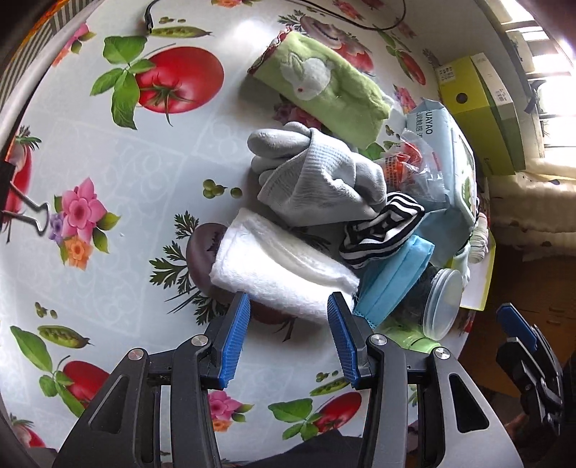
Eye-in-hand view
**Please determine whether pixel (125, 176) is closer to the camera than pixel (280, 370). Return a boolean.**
True

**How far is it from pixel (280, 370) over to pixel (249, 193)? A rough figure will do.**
About 140mm.

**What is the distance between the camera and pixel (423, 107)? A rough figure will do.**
About 185mm.

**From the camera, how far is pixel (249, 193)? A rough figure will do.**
About 142mm.

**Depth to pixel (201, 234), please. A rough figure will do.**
About 131mm.

